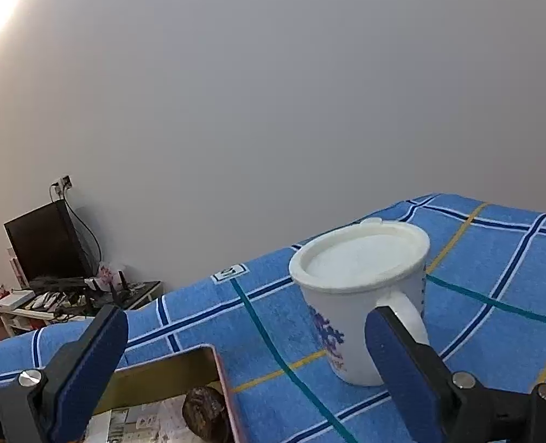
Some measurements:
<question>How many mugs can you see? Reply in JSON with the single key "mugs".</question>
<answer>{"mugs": 1}</answer>
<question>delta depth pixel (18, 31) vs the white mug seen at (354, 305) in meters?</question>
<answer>About 1.2 m further away.</answer>
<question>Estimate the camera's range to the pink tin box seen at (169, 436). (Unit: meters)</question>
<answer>Somewhere near 0.2 m.</answer>
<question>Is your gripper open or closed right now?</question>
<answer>My gripper is open.</answer>
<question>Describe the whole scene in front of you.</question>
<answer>A white lidded mug with a purple-blue floral pattern stands on a blue checked cloth, near an open box holding a dark, round, wrinkled item and some printed material. My two dark gripper fingers show at the lower edge of the view. Behind them is a plain grey wall, with a black screen on a cluttered table off to the left.</answer>
